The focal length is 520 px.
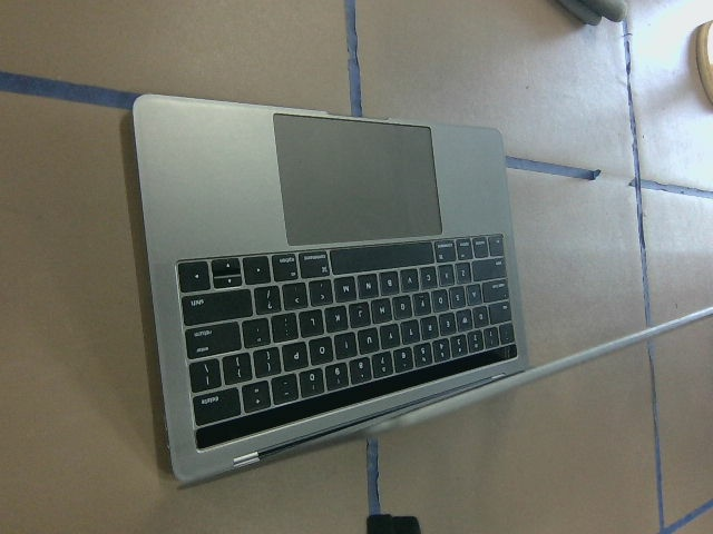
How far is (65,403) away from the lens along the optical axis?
0.260 metres

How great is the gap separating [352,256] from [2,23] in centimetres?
23.0

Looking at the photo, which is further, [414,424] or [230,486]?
[414,424]

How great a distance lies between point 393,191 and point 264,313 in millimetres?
135

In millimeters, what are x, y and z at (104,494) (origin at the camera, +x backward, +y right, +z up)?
(-267, -130, -116)

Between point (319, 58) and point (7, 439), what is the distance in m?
0.293

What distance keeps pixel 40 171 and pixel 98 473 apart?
157 mm

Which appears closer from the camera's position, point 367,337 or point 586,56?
point 367,337

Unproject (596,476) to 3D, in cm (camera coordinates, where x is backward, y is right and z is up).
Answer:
(-51.4, 23.8, -20.6)

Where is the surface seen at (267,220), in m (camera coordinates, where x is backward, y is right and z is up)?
(-0.322, -0.055, 0.031)

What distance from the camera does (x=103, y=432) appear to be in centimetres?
26.9

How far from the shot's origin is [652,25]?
0.655 metres

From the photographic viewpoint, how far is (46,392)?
0.256 m

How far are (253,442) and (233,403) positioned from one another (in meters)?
0.027

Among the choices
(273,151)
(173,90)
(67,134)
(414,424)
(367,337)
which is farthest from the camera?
(414,424)

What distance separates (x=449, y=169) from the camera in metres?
0.416

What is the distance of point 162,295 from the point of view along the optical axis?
282mm

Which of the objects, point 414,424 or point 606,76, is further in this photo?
point 606,76

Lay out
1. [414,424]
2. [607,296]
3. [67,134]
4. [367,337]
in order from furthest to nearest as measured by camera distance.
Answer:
[607,296] > [414,424] > [367,337] > [67,134]

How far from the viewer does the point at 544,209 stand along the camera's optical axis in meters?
0.497

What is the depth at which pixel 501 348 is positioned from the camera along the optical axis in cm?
43.5

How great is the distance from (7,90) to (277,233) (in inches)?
6.16

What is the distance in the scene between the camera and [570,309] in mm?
510
